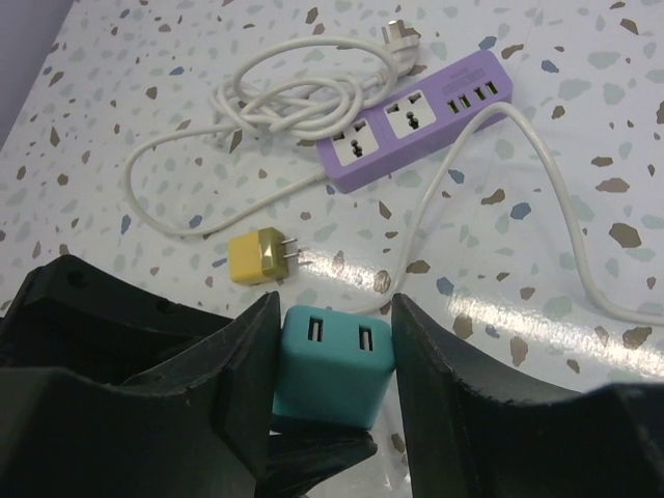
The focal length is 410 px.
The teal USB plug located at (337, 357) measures 3.6 cm across.
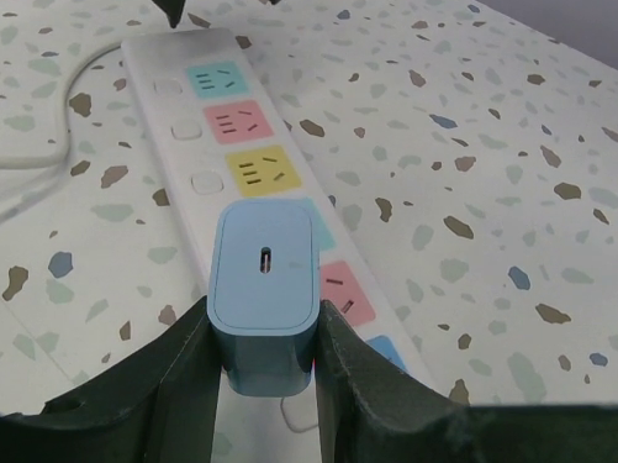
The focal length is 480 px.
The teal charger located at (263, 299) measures 2.7 cm across.
